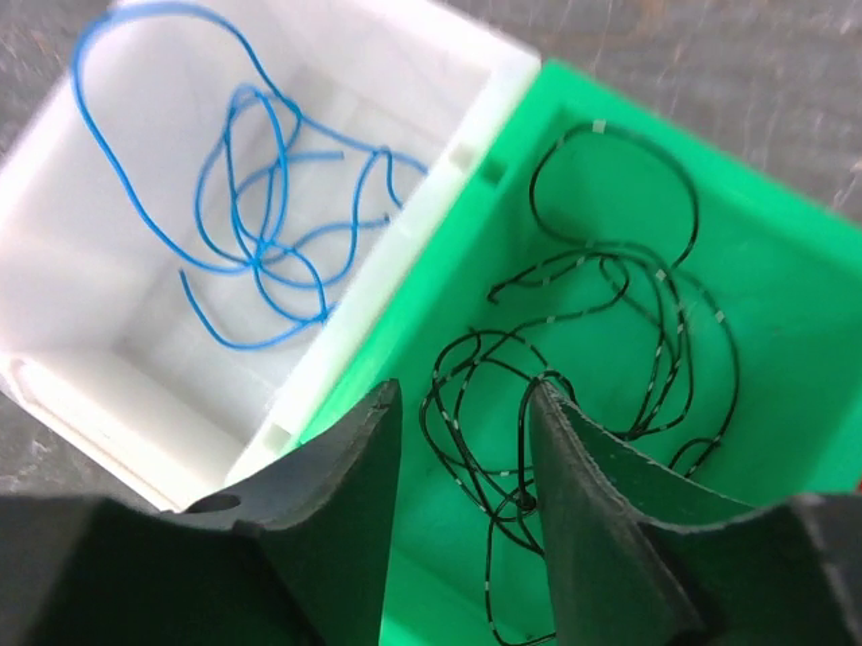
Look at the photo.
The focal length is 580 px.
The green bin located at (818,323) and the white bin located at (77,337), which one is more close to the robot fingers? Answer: The green bin
